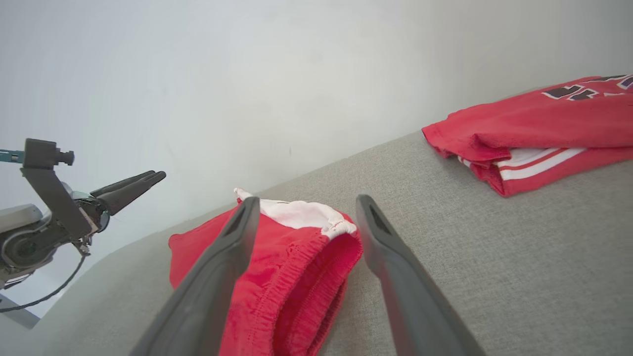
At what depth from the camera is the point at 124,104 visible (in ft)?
1.82

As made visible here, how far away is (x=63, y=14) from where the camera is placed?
468 millimetres

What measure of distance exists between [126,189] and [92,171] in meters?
0.52

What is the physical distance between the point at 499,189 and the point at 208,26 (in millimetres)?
563

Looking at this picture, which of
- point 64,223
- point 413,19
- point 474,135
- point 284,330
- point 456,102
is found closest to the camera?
point 284,330

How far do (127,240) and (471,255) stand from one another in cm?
93.7

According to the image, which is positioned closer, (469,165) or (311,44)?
(469,165)

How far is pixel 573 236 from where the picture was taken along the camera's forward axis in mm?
163

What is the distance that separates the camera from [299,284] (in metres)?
0.17

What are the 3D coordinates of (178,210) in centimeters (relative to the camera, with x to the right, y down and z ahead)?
(-39.9, 4.3, 69.9)

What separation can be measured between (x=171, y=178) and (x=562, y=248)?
742 millimetres

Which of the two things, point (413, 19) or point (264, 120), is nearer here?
point (413, 19)

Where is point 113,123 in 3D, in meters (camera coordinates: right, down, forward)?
(-0.495, -0.177, 0.581)

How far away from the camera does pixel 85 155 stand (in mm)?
626

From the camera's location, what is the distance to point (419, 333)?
57mm

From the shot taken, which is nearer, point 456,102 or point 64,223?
point 64,223

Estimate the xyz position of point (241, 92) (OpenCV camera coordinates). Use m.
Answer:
(-0.163, -0.228, 0.529)

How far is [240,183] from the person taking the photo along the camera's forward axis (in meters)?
0.64

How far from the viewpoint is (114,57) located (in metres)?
0.51

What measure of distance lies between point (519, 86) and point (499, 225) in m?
0.48

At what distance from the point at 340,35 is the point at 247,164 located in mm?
355

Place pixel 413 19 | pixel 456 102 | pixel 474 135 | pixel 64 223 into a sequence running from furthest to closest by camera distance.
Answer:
1. pixel 456 102
2. pixel 413 19
3. pixel 64 223
4. pixel 474 135

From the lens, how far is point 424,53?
0.47 m
